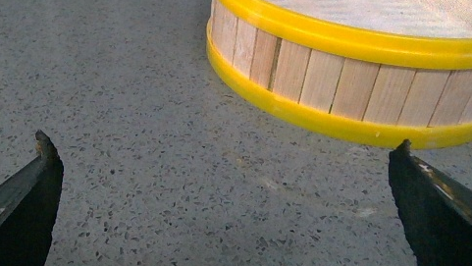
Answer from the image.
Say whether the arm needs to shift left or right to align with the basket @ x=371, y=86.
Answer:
right
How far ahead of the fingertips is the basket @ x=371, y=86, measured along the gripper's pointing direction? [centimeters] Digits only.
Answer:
9.9
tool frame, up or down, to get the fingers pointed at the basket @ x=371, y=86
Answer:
down
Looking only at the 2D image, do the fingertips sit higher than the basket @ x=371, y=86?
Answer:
no
